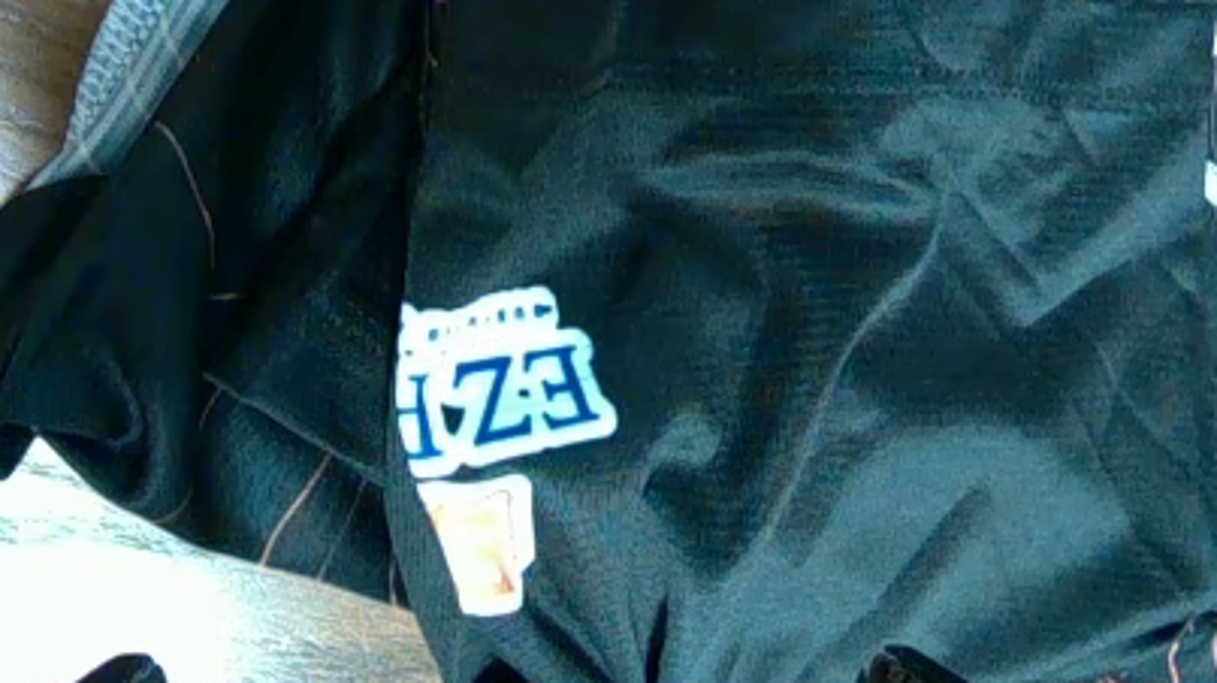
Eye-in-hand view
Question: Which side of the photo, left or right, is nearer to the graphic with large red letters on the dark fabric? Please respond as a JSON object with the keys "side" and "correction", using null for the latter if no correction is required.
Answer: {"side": "left", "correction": "The large letters are blue, not red."}

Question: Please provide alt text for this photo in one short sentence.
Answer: A crumpled dark fabric item with two pale printed graphics lies on a wooden surface.

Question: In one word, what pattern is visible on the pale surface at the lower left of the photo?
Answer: Woodgrain

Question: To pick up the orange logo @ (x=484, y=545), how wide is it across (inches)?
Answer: 0.5 in

